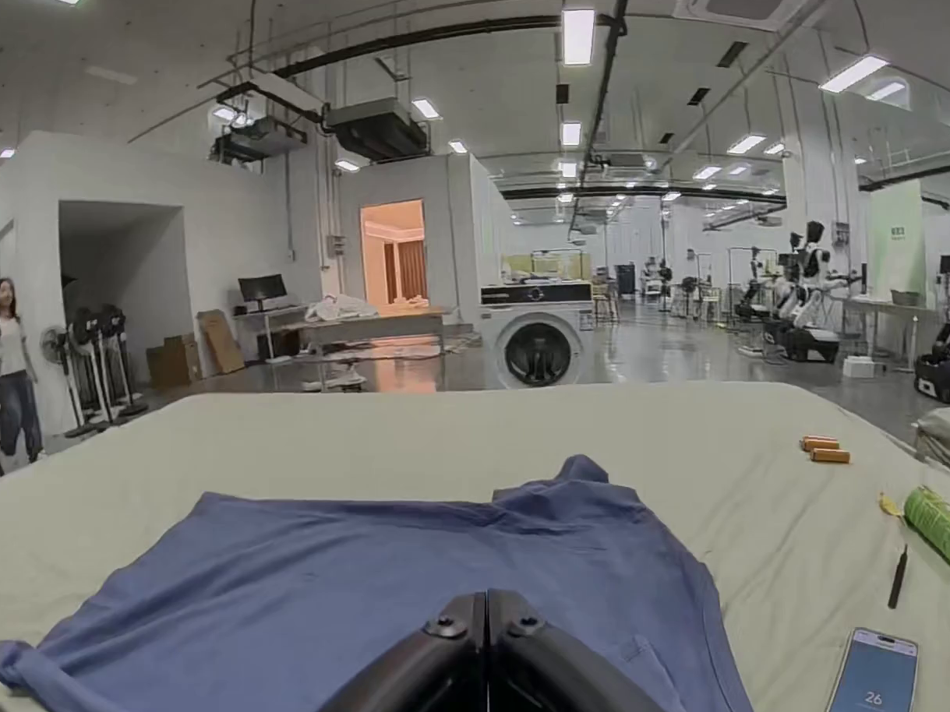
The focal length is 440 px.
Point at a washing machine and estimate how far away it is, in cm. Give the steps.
Pixel: (531, 326)
Edges: (481, 339), (594, 328)
Size in the image = sqrt((594 - 481)^2 + (339 - 328)^2) = 114 px
Real size: about 59.8 cm
Depth = focal length * real size / size in the image = 440 * 59.8 / 114 = 230.8 cm
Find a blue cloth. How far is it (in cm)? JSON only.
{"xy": [215, 641], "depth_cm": 33.3}
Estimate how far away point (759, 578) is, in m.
0.385
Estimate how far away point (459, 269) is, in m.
7.075
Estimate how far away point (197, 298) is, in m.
4.946
